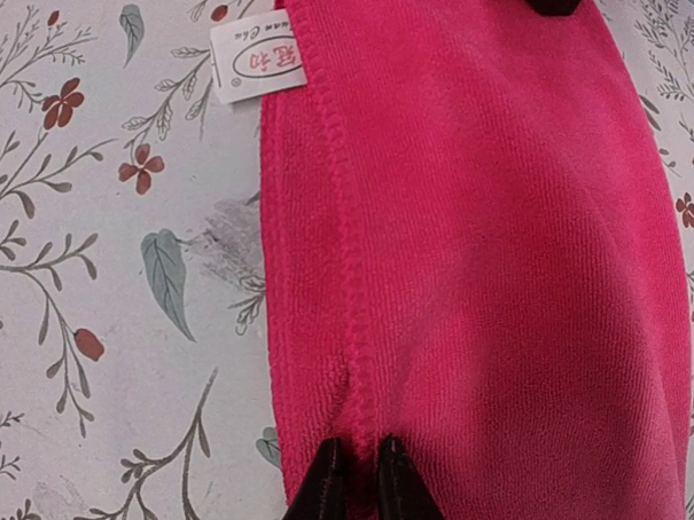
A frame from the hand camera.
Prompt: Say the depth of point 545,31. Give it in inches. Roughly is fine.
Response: Roughly 5 in

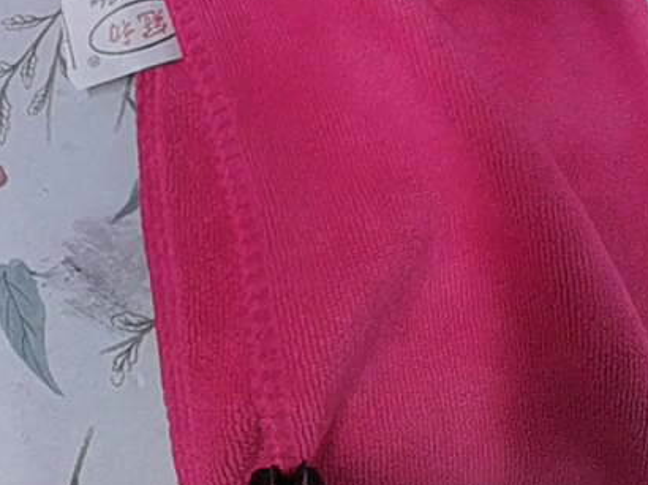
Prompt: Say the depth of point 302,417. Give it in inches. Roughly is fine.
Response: Roughly 4 in

